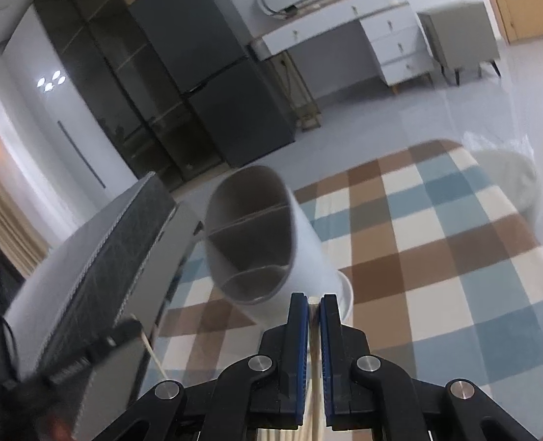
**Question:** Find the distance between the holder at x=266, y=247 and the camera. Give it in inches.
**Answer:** 12.2 inches

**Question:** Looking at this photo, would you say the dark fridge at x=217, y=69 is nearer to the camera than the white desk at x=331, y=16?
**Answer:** no

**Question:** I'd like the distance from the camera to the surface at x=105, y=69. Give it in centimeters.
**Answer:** 180.4 centimeters

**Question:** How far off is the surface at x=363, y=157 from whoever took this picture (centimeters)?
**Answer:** 132.8 centimeters

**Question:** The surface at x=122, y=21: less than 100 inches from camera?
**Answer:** yes

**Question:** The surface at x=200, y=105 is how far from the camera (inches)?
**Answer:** 71.8 inches

